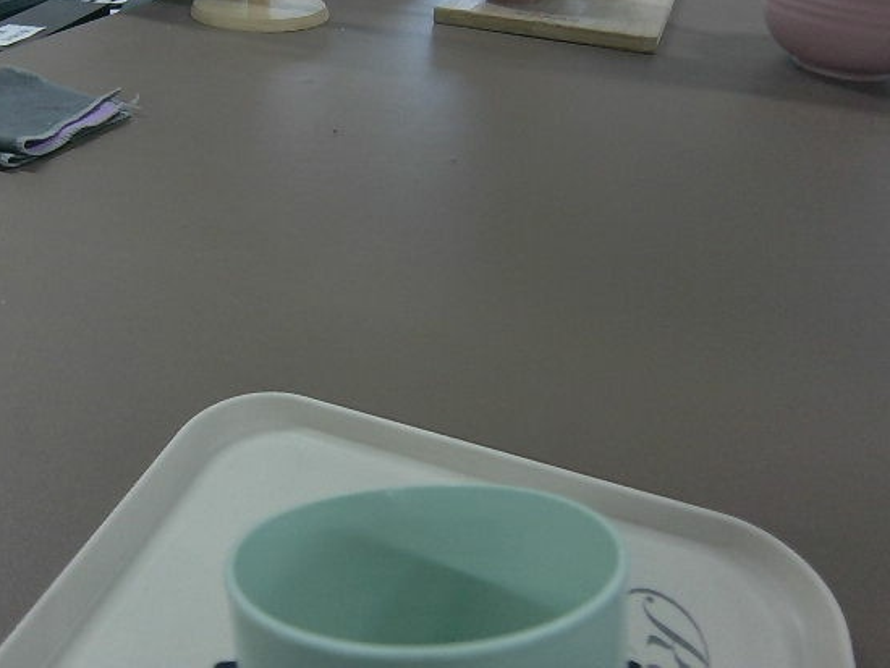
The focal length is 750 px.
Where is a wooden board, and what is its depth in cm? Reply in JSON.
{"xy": [628, 20], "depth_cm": 81.1}
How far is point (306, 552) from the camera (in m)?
0.172
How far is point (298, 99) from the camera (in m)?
0.607
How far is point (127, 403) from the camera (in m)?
0.304
